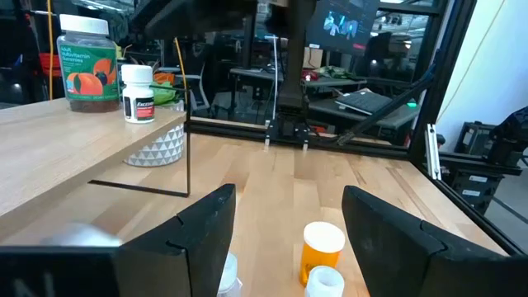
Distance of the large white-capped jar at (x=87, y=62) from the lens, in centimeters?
32.6 cm

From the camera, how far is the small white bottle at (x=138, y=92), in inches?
12.4 in

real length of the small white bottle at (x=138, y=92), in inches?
2.7 in

